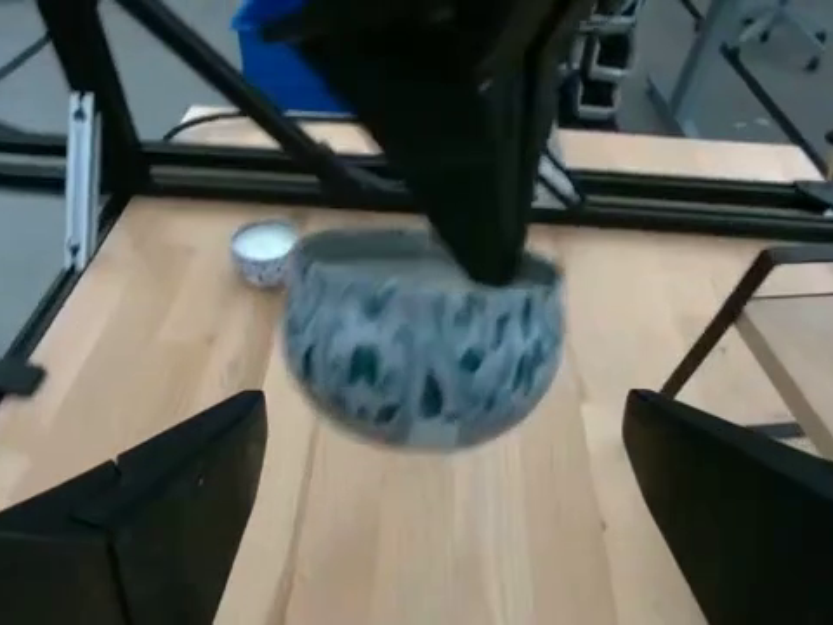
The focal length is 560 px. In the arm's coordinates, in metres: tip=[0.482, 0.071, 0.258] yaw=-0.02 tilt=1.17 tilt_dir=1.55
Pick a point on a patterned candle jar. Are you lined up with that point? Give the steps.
Patterned candle jar: at (426, 349)
Spot straight below the gripper: (442, 411)
Gap right in the image: about -0.004 m
Gap up in the image: about 0.002 m
Image right, in the arm's axes = (cos(yaw), sin(yaw)) = (cos(-0.02), sin(-0.02)) = (1.000, -0.020)
Image up, in the arm's axes = (-sin(yaw), cos(yaw)) = (0.020, 1.000)
Move = gap right * image right + gap up * image up = -0.004 * (1.000, -0.020) + 0.002 * (0.020, 1.000) = (-0.004, 0.002) m
Goal = tip + move = (0.482, 0.071) + (-0.004, 0.002) = (0.478, 0.073) m
Length of the move = sqrt((-0.004)^2 + 0.002^2) = 0.004 m
Lined up (within 0.02 m)? 0.004 < 0.02, so yes
